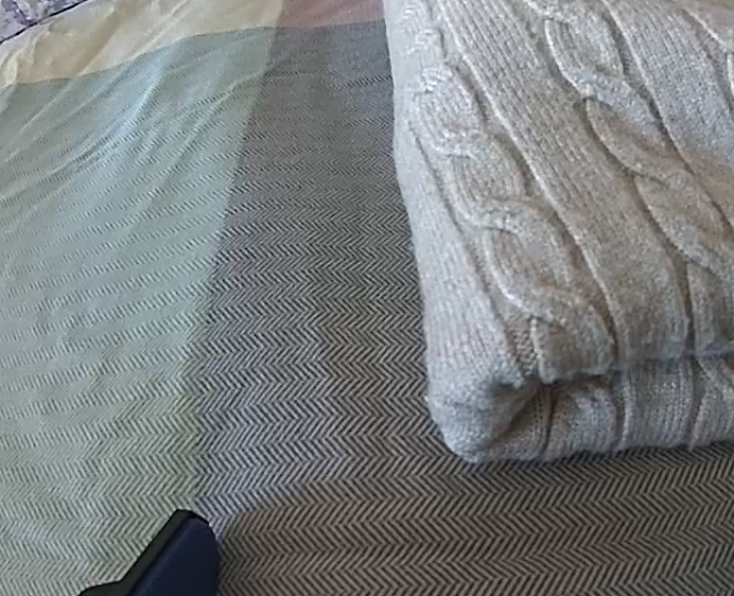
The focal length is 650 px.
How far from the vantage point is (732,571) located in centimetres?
9.4

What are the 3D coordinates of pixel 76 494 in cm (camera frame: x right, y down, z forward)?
(-6.4, 4.0, 12.6)

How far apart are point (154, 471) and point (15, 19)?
0.929ft

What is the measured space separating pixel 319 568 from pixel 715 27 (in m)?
0.125

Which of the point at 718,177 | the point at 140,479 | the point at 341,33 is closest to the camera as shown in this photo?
the point at 718,177

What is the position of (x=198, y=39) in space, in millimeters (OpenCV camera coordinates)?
(-72, -104, 246)

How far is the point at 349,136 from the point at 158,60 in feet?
0.366

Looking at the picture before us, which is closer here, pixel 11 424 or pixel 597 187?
pixel 597 187

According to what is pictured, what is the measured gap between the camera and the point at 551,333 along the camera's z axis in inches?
3.66

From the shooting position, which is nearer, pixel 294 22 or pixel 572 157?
pixel 572 157

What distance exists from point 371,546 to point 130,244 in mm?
109

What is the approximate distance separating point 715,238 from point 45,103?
0.256 meters

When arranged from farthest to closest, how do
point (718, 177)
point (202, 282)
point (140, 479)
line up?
point (202, 282) → point (140, 479) → point (718, 177)

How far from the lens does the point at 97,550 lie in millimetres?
117

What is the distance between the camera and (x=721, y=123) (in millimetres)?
103

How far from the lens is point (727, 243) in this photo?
9.5 cm

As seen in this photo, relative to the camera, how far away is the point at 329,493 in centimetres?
11.8

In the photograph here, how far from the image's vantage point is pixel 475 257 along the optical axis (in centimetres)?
10.4

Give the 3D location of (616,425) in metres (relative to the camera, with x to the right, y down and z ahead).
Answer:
(0.043, 0.022, 0.106)

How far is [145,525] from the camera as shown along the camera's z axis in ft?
0.393

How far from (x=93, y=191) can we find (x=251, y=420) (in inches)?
4.28

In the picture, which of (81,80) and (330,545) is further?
(81,80)

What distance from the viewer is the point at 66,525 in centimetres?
12.2
